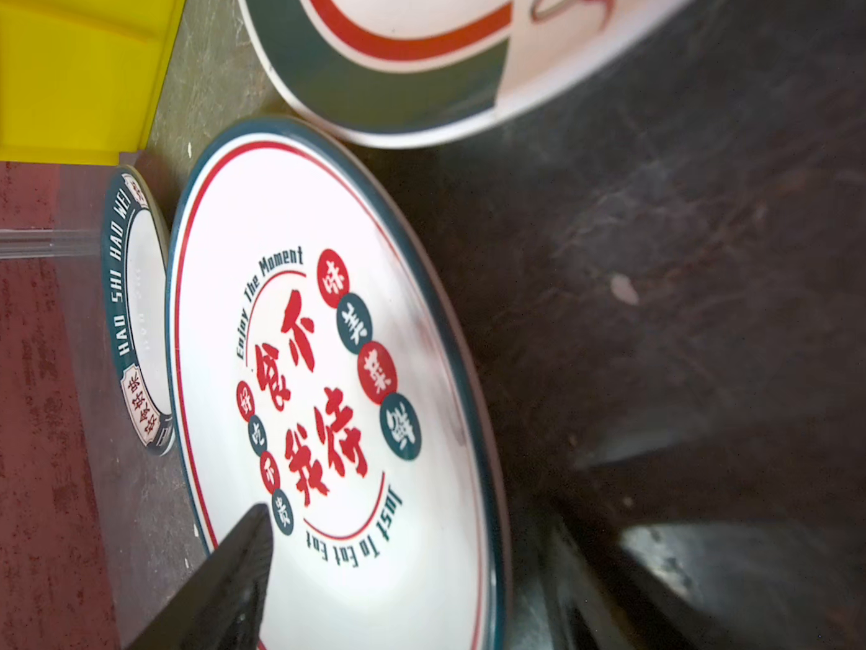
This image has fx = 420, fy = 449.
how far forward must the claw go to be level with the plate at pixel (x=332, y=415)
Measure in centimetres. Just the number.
4.9
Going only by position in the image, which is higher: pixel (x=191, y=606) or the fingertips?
the fingertips
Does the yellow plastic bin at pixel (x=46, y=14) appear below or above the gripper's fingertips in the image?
above
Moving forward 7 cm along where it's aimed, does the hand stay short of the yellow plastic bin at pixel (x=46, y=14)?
yes
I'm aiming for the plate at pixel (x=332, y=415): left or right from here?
left
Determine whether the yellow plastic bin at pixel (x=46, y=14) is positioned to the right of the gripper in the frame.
no
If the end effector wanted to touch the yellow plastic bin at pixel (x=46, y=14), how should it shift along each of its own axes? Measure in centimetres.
15.9 to the left, 10.9 up, 15.3 forward
